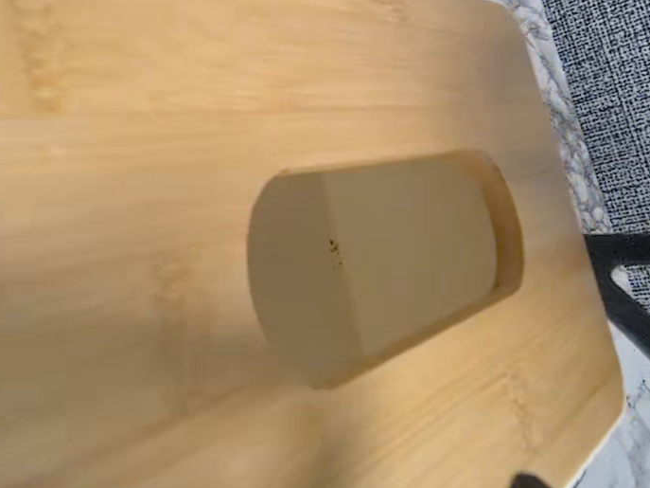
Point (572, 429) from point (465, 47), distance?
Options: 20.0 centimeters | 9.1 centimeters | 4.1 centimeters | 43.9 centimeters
9.1 centimeters
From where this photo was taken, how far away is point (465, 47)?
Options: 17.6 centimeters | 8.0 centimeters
17.6 centimeters
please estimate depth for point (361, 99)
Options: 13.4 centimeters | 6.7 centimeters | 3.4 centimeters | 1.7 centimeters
13.4 centimeters
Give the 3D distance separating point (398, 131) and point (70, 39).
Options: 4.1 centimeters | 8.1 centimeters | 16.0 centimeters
8.1 centimeters
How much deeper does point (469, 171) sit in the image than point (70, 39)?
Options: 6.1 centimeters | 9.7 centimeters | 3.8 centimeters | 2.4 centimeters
9.7 centimeters
